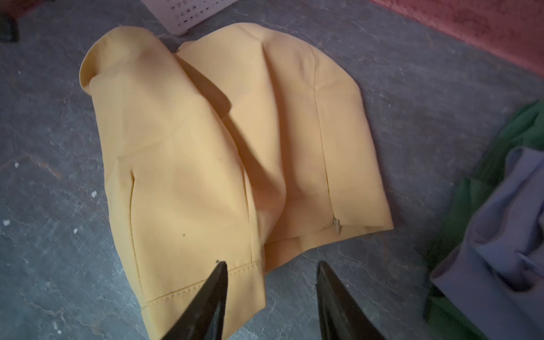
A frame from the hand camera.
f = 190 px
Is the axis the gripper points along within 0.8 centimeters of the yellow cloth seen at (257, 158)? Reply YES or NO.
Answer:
NO
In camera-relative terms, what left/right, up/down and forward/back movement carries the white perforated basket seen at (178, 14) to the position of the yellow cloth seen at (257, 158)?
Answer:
right by 13.2 centimeters, down by 21.6 centimeters, back by 12.1 centimeters
